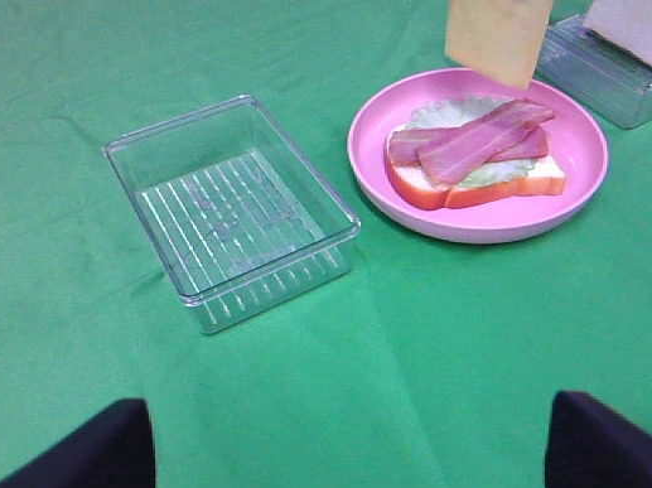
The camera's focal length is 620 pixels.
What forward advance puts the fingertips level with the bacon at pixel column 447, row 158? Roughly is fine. 402 millimetres
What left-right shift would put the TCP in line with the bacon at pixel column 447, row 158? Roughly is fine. right by 86 millimetres
